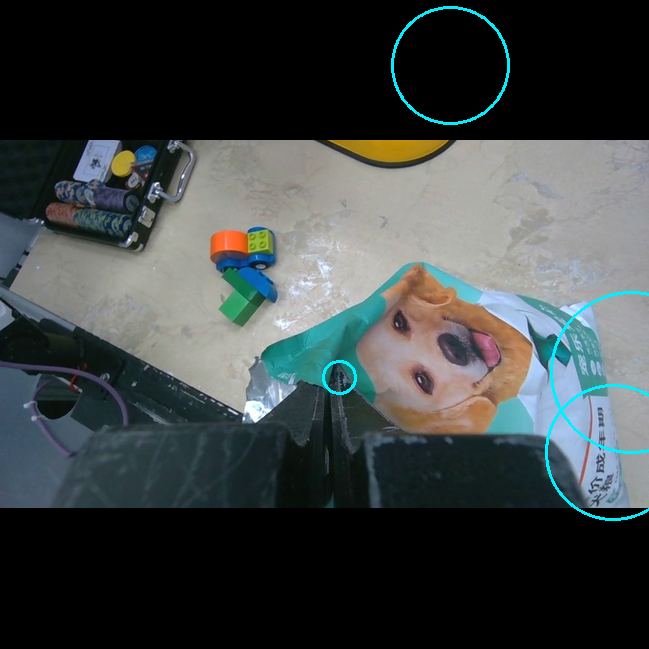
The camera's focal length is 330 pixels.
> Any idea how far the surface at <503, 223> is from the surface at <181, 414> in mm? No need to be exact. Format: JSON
{"answer_mm": 532}
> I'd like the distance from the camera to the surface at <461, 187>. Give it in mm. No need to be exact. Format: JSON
{"answer_mm": 472}
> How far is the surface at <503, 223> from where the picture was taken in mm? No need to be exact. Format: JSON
{"answer_mm": 448}
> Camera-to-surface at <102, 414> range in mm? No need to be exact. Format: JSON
{"answer_mm": 515}
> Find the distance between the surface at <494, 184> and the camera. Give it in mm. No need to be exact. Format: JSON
{"answer_mm": 462}
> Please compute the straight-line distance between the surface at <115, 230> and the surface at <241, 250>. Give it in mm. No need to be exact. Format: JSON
{"answer_mm": 239}
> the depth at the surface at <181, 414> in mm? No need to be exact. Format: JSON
{"answer_mm": 491}
